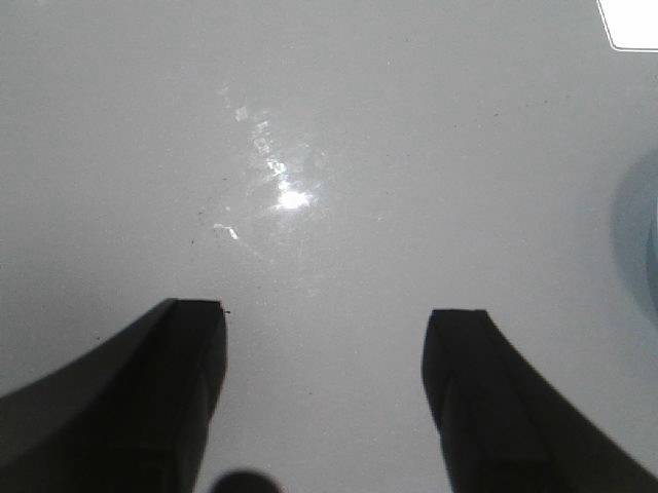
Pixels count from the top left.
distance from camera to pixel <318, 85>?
379 millimeters
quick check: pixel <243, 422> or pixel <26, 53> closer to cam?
pixel <243, 422>
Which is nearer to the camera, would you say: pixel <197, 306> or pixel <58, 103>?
pixel <197, 306>
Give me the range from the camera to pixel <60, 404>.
75 millimeters
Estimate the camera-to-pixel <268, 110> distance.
367 millimeters
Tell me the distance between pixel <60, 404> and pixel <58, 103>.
351 millimeters
